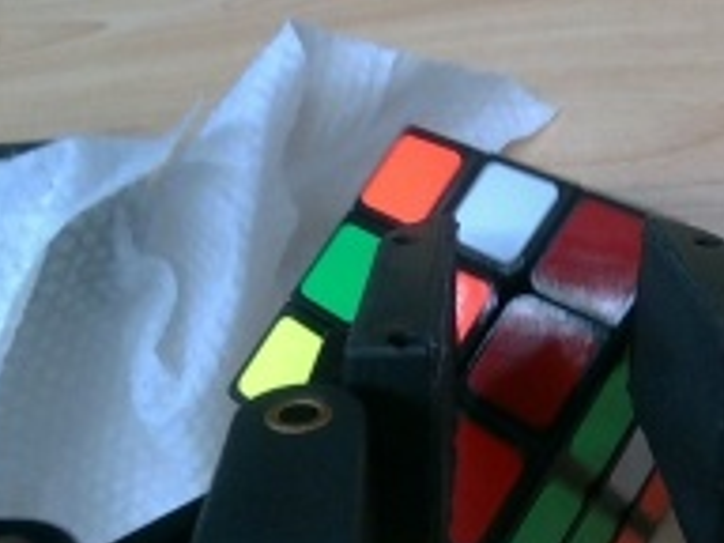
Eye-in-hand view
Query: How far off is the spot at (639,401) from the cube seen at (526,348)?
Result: 1.5 centimetres
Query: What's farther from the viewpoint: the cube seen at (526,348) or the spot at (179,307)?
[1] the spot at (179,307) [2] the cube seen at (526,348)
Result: [1] the spot at (179,307)
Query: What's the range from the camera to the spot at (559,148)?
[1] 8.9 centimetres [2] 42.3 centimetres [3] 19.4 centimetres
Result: [3] 19.4 centimetres
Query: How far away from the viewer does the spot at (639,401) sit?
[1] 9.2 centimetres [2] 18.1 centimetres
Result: [1] 9.2 centimetres
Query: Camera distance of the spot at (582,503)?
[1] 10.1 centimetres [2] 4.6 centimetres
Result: [1] 10.1 centimetres
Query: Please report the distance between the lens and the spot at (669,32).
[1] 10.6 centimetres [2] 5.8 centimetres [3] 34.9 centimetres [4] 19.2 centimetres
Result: [4] 19.2 centimetres
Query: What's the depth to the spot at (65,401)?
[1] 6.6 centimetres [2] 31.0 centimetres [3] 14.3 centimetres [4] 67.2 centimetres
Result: [3] 14.3 centimetres
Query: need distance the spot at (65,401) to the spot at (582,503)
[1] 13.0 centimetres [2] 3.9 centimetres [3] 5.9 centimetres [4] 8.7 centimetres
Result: [4] 8.7 centimetres
